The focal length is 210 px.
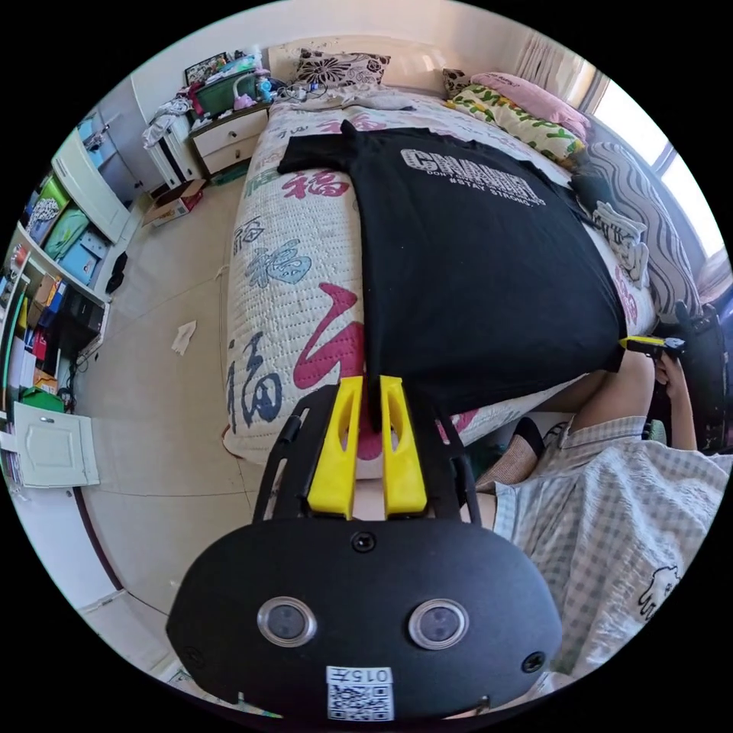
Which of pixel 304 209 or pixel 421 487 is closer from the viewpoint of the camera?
pixel 421 487

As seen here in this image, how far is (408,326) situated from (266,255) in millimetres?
186

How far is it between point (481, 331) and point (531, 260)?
18.1 cm

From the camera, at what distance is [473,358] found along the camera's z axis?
0.19 meters

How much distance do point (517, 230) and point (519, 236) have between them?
1.3cm

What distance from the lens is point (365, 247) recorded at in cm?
21.3

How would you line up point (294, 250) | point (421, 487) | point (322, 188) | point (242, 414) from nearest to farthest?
point (421, 487) → point (242, 414) → point (294, 250) → point (322, 188)

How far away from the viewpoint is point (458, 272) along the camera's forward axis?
0.717 feet

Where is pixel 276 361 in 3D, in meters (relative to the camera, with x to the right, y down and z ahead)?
(-0.082, -0.011, 0.179)

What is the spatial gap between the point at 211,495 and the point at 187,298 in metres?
0.79

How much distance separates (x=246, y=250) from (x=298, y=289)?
0.12 metres

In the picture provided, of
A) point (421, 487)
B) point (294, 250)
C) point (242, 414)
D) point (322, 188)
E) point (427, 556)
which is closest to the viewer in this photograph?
point (427, 556)

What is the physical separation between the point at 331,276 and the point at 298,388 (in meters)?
0.12

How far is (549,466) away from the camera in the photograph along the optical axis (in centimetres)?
30.8

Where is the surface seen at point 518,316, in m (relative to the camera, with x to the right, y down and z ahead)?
(0.175, -0.067, 0.211)

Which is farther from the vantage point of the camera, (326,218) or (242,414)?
(326,218)

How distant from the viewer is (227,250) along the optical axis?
0.74m

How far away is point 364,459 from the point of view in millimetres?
177

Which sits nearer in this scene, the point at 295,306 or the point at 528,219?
the point at 295,306

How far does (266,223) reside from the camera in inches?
9.23

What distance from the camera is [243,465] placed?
593 millimetres

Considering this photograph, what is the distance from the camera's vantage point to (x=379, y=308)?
0.19 metres

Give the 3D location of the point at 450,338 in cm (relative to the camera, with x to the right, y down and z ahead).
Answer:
(7.8, -3.4, 19.8)
